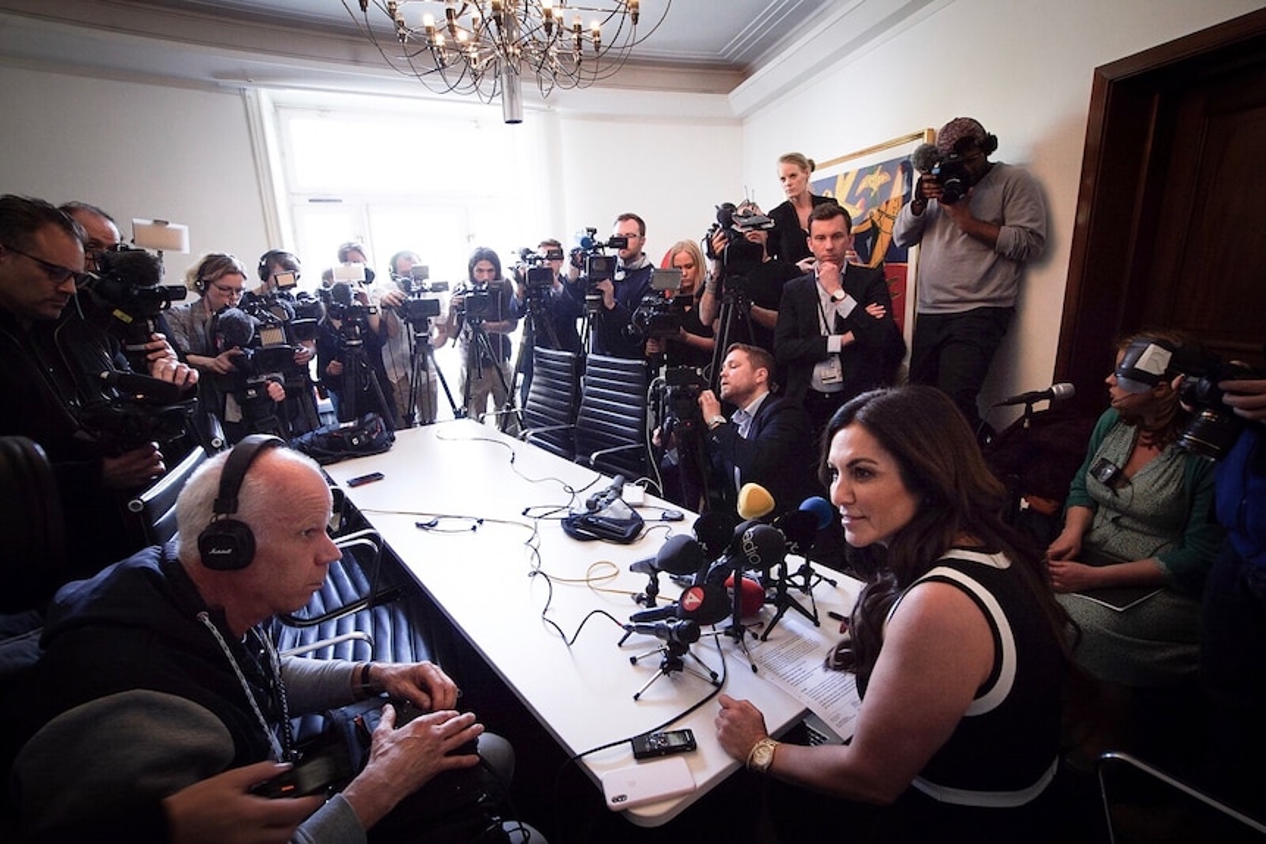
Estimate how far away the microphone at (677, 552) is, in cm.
119.1
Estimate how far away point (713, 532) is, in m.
1.204
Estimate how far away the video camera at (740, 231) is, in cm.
256.1
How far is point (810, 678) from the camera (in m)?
1.147
